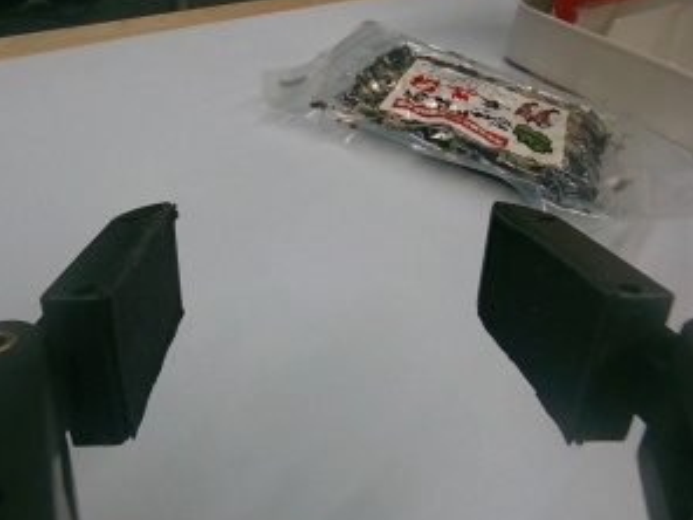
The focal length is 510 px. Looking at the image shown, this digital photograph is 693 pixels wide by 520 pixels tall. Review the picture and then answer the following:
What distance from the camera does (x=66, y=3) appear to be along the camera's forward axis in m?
1.90

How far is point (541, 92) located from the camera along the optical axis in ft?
1.37

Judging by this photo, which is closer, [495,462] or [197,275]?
[495,462]

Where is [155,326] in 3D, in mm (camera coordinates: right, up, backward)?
(-34, -12, -88)

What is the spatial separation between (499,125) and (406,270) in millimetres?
149

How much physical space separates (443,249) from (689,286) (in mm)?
141

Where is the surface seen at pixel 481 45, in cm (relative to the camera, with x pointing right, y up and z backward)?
(12.8, 20.6, -50.2)

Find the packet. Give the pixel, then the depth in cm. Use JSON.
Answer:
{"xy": [471, 111], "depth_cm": 35.3}

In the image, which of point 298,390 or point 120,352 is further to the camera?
point 298,390

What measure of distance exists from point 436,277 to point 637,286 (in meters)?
0.18

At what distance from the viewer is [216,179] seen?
274 millimetres

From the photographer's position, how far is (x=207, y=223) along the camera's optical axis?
24.8cm

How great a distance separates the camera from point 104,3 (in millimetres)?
1940

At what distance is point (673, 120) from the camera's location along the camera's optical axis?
40.3 cm

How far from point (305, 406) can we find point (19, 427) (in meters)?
0.14

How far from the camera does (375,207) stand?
0.29 metres

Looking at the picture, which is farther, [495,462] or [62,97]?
[62,97]

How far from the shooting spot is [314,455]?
0.18 m
